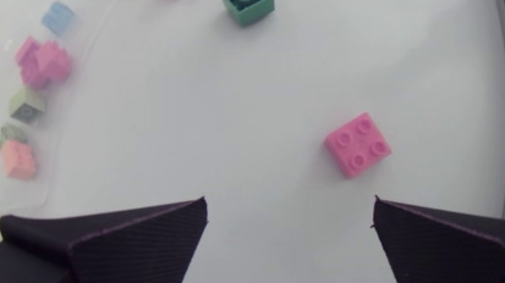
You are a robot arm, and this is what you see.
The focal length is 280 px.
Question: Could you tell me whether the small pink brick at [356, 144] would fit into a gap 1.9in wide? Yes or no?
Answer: yes

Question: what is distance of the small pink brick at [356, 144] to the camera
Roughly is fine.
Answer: It's roughly 17cm from the lens.

